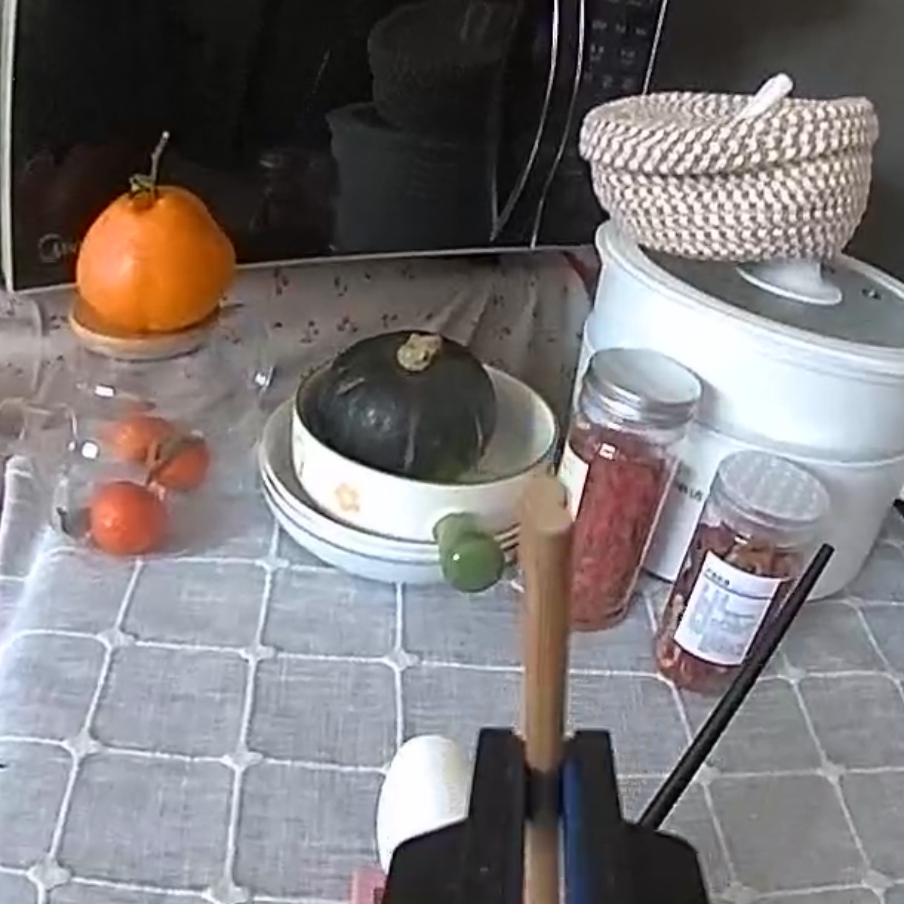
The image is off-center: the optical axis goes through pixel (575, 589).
Question: Write the position of the green squash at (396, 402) relative to the camera as x, y, z, in centimeters, using the axes x right, y down, z forward.
Answer: -7.5, -6.6, 47.1

